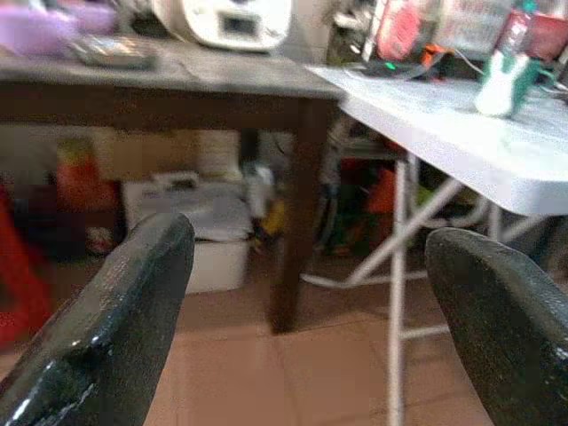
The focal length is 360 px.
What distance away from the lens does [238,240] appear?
1.09 metres

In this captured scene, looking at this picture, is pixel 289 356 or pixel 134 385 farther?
pixel 289 356

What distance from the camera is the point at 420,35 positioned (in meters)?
1.05

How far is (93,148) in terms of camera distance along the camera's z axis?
1.07m

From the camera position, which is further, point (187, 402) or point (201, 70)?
point (187, 402)

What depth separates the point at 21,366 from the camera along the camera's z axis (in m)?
0.05

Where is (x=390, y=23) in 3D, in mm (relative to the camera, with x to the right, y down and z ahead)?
(267, -478, 921)

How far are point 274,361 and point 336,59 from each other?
37.61 inches

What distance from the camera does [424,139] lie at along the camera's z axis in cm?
53.0

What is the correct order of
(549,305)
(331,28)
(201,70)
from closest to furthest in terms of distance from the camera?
(549,305) → (201,70) → (331,28)

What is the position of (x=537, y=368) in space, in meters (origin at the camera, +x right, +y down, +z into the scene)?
(0.043, 0.027, 0.061)

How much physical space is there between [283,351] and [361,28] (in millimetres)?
950

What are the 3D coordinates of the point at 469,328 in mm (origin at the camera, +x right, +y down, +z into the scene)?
(41, 26, 80)

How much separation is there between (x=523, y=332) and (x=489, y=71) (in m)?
0.71

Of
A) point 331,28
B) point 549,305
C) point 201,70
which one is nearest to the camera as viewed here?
point 549,305

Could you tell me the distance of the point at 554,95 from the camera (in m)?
1.03

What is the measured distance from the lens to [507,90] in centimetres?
61.8

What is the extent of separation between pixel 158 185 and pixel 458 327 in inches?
45.40

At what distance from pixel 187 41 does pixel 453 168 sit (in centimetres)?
86.8

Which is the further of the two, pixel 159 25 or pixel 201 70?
pixel 159 25

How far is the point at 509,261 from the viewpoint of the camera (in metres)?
0.08

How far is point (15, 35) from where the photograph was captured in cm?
56.7

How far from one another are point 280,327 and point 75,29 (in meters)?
0.86
